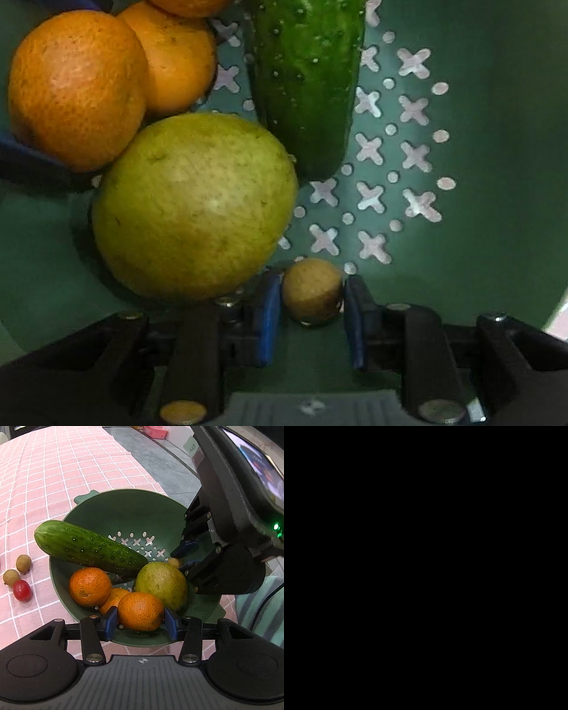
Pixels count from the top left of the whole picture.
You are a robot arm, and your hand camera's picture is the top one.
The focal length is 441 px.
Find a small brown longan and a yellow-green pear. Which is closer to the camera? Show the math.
Small brown longan: pixel (313, 289), depth ≈ 13.4 cm
Yellow-green pear: pixel (194, 206), depth ≈ 11.3 cm
Depths: 11.3 < 13.4
Answer: yellow-green pear
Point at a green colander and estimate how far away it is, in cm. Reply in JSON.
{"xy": [526, 33], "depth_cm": 12.5}
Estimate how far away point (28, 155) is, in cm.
9.1
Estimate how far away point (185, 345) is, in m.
0.076
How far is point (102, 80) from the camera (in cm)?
10.3
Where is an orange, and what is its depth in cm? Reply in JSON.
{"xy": [77, 89], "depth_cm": 9.9}
